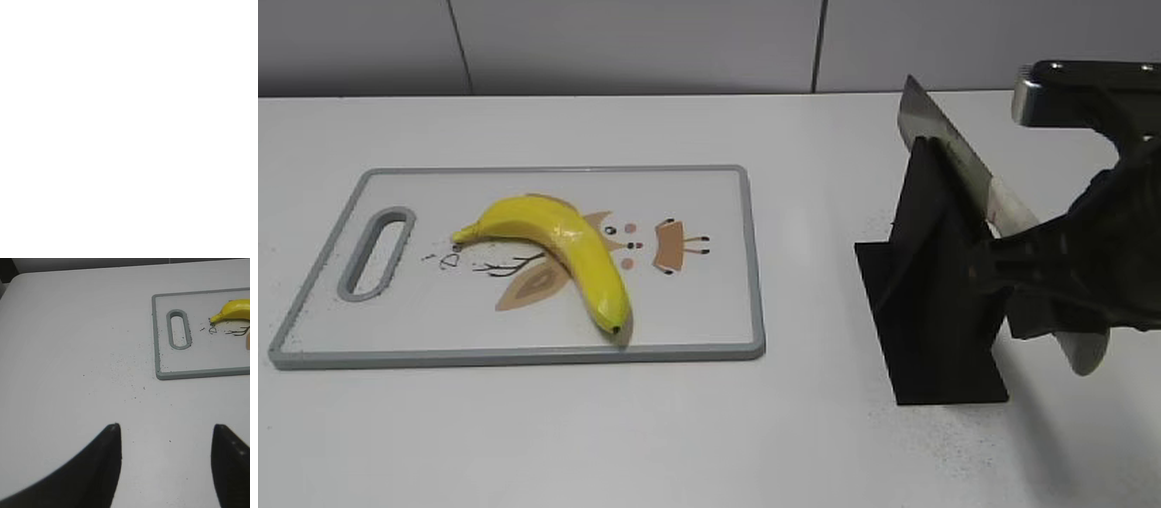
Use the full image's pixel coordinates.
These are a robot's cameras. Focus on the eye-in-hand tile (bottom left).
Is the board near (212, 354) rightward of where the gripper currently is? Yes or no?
yes
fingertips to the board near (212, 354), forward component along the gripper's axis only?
roughly 12.6 inches
